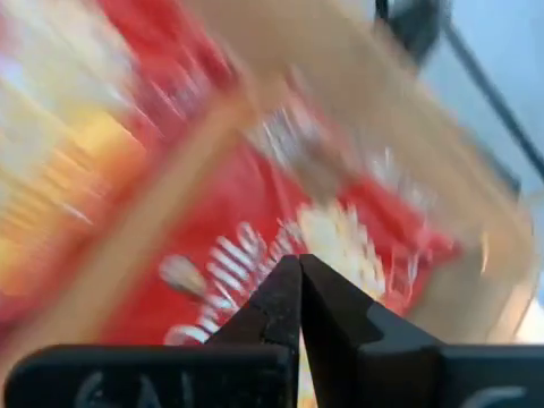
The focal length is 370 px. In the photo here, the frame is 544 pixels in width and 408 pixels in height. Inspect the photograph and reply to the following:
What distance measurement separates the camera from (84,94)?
4.07 inches

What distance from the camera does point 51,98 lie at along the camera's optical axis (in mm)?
99

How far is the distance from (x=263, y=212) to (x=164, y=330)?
0.052 m

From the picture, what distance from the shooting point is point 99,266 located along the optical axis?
4.23 inches

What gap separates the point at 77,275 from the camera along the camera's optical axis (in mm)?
105

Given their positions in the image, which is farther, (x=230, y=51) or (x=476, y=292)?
(x=476, y=292)

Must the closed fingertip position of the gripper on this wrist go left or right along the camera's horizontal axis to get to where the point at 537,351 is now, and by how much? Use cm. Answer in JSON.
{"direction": "right", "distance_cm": 1.8}

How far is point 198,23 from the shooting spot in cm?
12.0

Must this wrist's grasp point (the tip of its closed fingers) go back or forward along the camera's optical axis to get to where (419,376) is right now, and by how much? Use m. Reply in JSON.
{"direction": "back", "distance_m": 0.069}

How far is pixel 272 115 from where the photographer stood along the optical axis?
0.135m

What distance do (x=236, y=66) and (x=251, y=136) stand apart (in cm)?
2.5

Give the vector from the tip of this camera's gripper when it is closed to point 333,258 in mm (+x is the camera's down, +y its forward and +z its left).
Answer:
(3, 37, -18)

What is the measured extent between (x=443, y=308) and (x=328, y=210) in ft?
0.234

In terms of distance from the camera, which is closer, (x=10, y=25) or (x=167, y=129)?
(x=10, y=25)

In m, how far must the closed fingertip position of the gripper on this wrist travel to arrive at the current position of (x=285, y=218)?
0.032

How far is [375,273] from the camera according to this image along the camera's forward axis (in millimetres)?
154

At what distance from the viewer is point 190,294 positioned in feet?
0.395

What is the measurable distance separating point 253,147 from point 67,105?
0.198 feet

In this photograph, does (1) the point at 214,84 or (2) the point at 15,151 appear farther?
(1) the point at 214,84

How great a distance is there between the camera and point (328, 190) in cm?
14.6

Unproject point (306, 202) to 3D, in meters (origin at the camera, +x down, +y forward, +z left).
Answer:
(-0.001, 0.142, -0.013)

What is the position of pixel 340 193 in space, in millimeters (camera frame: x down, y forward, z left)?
(-4, 148, -27)

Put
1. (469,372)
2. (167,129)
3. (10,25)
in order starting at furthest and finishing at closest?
(167,129) → (10,25) → (469,372)

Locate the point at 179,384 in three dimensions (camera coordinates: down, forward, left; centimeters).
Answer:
(1.8, 3.5, 0.9)

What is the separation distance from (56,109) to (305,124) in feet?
0.275

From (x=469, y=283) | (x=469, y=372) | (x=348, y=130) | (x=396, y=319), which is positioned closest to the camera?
(x=469, y=372)

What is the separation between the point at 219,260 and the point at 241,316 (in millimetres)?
62
